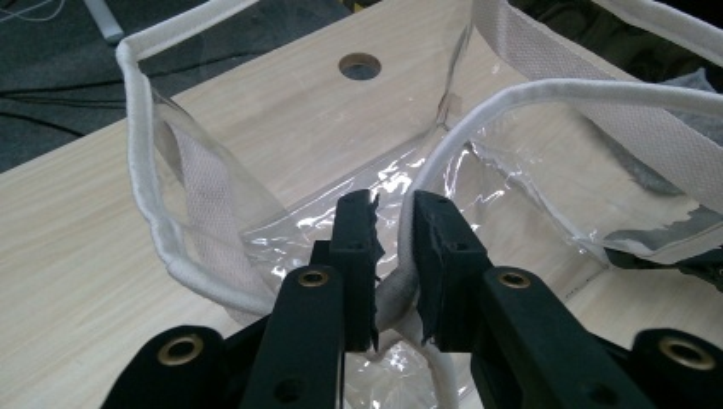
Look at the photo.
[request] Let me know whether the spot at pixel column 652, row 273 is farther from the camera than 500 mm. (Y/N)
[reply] N
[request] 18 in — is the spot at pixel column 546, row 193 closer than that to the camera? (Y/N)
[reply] Y
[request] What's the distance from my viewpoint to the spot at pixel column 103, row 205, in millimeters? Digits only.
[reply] 319
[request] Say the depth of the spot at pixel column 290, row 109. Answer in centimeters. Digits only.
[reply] 38.9
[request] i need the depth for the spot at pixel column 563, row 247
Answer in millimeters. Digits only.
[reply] 316
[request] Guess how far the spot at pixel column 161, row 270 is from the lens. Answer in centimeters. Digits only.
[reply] 29.2
